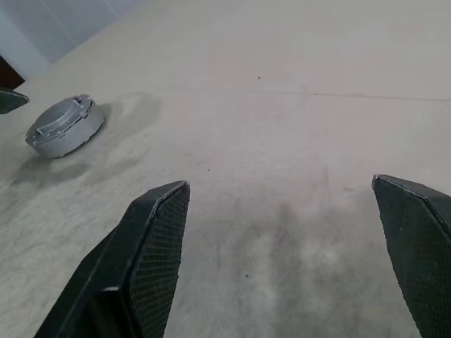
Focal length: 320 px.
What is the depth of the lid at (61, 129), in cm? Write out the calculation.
Actual span: about 7.8 cm
Edges: (38, 152), (93, 100)
Span in the image = sqrt((93 - 38)^2 + (152 - 100)^2) = 76 px
Distance from the camera = focal length * actual span / span in the image = 320 * 7.8 / 76 = 32.8 cm
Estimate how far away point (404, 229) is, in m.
0.082
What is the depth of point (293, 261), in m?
0.165
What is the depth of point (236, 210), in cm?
20.3
